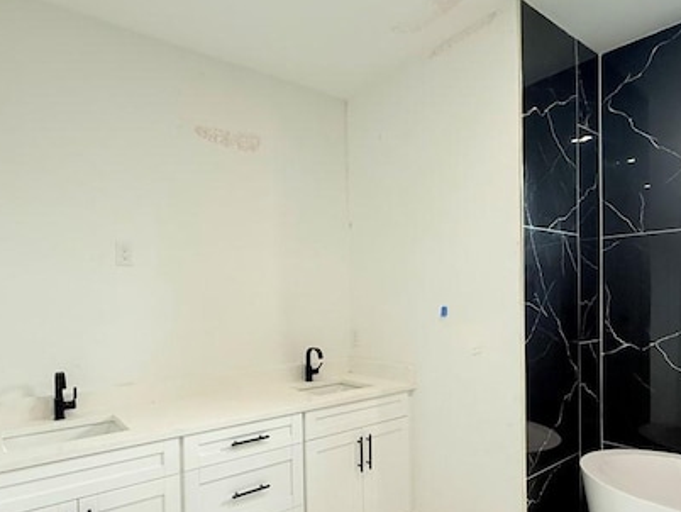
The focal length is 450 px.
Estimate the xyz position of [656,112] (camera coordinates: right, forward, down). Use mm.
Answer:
(1580, 2603, -702)

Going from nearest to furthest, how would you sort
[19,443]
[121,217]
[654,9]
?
[19,443]
[121,217]
[654,9]

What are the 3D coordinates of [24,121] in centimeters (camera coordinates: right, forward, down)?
(-136, 183, -57)

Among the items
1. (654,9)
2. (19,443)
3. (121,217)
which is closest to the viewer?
(19,443)

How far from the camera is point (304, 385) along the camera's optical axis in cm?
256

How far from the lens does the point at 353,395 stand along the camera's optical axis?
2.25m

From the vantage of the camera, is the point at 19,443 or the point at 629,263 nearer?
the point at 19,443

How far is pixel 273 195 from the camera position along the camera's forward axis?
2696mm

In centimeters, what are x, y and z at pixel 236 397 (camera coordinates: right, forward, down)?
(-55, 219, 74)

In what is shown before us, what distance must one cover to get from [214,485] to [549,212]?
1.98 m

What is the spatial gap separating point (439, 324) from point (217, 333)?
1.20 m

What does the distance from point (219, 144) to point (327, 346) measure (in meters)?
1.39

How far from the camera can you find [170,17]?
213 cm

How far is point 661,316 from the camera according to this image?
2.50m

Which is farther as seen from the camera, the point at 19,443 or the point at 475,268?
the point at 475,268

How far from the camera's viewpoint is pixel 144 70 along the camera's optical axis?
2.22m

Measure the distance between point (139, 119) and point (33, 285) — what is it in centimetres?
95

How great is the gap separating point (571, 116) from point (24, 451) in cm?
286

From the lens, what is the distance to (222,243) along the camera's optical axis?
242cm

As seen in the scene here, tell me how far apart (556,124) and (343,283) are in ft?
4.69

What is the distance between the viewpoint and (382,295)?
109 inches

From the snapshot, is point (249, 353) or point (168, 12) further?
point (249, 353)

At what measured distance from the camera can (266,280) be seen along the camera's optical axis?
2.61 meters
